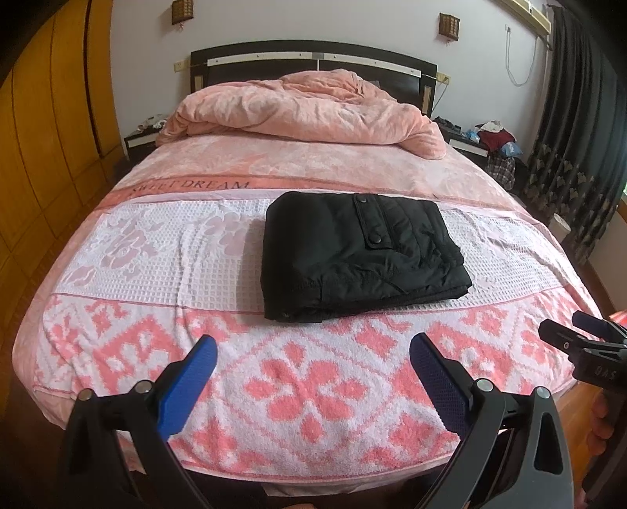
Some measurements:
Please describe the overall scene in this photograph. The photograph shows a bedroom with a large bed covered in pink and white bedding, on which a black garment has been placed. Behind the bed are a dark headboard and a pale wall with two small wall lamps, while a wooden wardrobe stands to the left and a dark curtain hangs to the right. Gripper fingers with blue pads are visible in the foreground.
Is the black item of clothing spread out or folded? The black item of clothing is folded.
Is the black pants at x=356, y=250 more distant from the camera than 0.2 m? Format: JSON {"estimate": true}
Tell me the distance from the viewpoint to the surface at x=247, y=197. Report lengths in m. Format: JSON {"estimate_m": 0.544}
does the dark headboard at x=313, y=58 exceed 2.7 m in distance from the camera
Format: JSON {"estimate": false}
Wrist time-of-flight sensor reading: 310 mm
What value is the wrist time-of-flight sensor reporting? The wrist time-of-flight sensor is reporting 310 mm.
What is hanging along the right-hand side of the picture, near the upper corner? It is a dark curtain with a pattern on its lower part.
